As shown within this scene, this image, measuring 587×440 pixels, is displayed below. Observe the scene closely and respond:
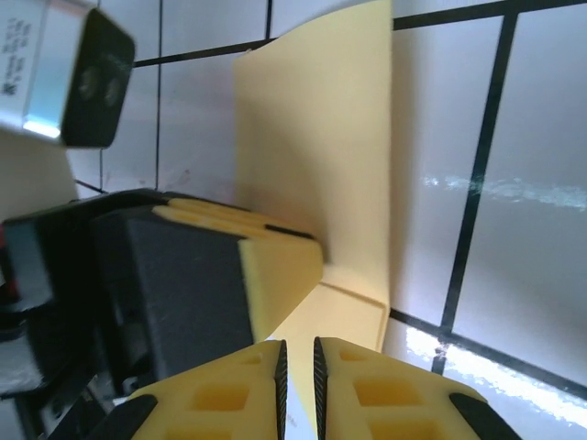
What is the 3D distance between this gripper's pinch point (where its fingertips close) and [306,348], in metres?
0.073

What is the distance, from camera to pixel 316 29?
0.143 m

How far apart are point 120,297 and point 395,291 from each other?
0.094 m

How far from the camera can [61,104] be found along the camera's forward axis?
0.328 ft

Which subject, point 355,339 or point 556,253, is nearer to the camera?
point 556,253

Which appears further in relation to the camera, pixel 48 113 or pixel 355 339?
pixel 355 339

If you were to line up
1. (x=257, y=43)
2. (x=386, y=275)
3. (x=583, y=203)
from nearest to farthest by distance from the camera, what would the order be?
(x=583, y=203) → (x=386, y=275) → (x=257, y=43)

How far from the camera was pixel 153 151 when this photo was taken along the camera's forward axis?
245mm

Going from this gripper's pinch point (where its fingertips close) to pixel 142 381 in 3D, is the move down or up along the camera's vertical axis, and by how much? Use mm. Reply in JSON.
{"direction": "down", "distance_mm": 19}

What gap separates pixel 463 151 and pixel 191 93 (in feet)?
0.514

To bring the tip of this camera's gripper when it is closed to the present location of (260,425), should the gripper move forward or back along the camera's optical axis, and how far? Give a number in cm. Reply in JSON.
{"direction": "back", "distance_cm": 3.7}

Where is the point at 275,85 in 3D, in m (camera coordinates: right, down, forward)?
(-0.008, -0.062, 0.162)

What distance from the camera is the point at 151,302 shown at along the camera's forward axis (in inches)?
4.45

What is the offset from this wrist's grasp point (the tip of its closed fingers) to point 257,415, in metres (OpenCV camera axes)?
(-0.008, -0.004, -0.035)

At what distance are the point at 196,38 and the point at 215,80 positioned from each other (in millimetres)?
30

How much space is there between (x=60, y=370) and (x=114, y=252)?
36 mm

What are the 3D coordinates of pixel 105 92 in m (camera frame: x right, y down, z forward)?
(-0.061, -0.043, 0.116)

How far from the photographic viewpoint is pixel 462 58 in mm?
109

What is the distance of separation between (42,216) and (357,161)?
0.333 ft

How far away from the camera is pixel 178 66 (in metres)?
0.215

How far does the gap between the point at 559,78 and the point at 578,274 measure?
0.052 meters

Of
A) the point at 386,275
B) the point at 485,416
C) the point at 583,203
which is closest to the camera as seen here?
the point at 485,416

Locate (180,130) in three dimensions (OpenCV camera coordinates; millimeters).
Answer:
(-69, -57, 219)

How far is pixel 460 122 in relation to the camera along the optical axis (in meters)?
0.111

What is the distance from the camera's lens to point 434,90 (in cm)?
11.5

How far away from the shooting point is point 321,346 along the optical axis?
0.084m

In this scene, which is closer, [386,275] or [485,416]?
[485,416]
